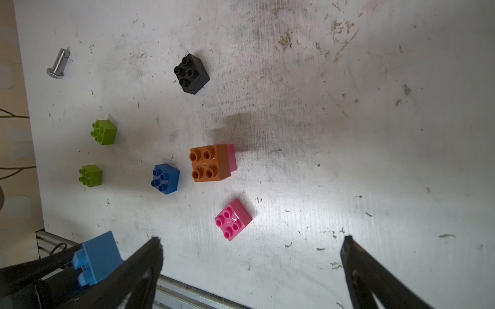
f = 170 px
### I'm trying to aim at the orange lego brick @ (208, 158) — tell me the sideways and up/down shift.
1: 4.1 centimetres to the right; 1.0 centimetres up 2: 4.1 centimetres to the left; 1.0 centimetres up
2

### Compute the lateral displacement of the pink brick @ (234, 218) from the center of the fingertips.
1: 2.1 centimetres to the right 2: 2.1 centimetres to the left
2

### Along the direction of approach, how far does the pink brick @ (234, 218) lie ahead of the tips?
1: 36.7 centimetres 2: 13.9 centimetres 3: 8.5 centimetres 4: 22.6 centimetres
3

### Robot self-check: advance 20 centimetres in gripper direction; still short of the orange lego brick @ (208, 158)?
1: Yes 2: No
2

